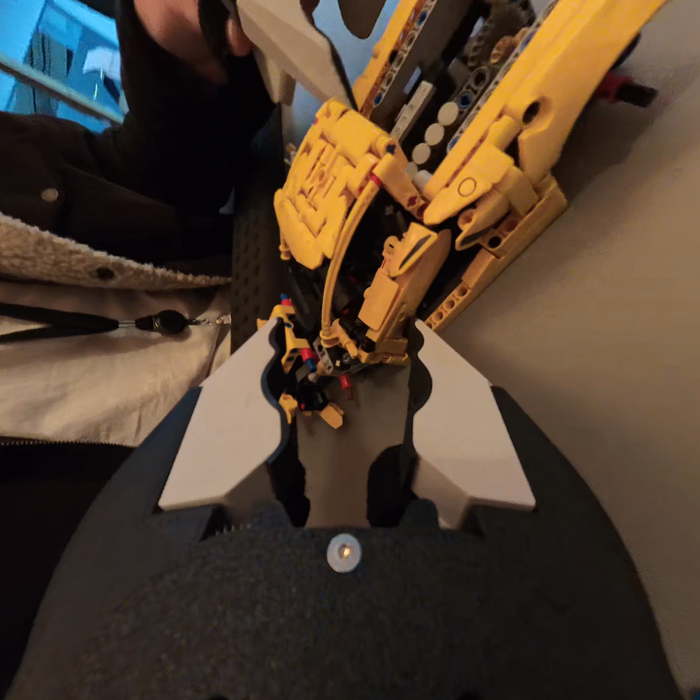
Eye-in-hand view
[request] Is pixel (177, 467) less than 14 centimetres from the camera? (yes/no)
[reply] Yes.
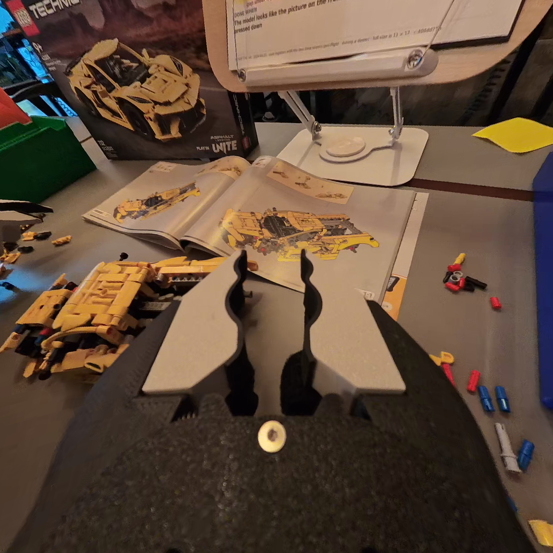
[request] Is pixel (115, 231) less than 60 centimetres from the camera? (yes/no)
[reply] Yes.
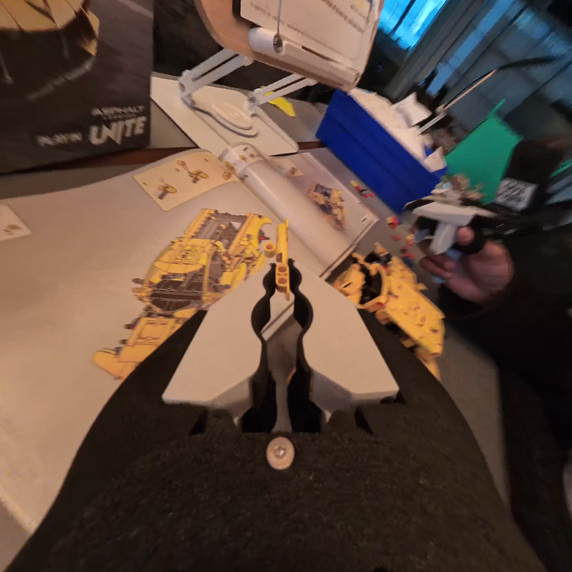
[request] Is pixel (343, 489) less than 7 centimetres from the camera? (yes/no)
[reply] Yes.
